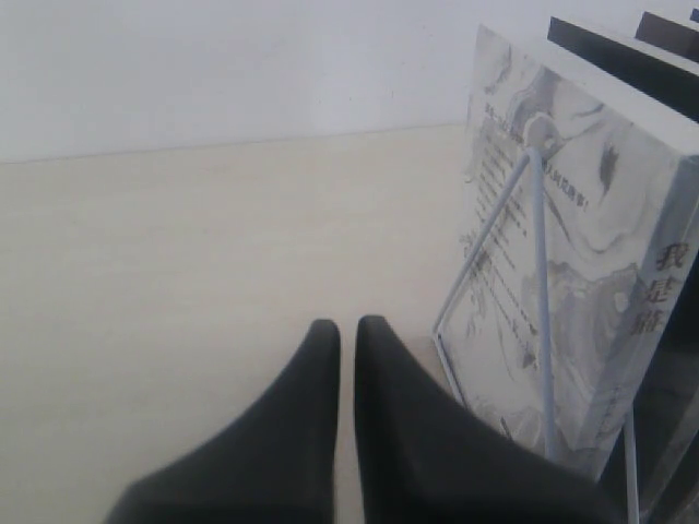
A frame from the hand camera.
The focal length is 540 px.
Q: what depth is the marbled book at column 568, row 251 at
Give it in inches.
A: 8.1
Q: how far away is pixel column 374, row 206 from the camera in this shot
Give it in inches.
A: 21.2
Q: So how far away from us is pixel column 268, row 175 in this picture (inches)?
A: 23.5
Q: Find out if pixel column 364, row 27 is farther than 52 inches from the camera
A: no
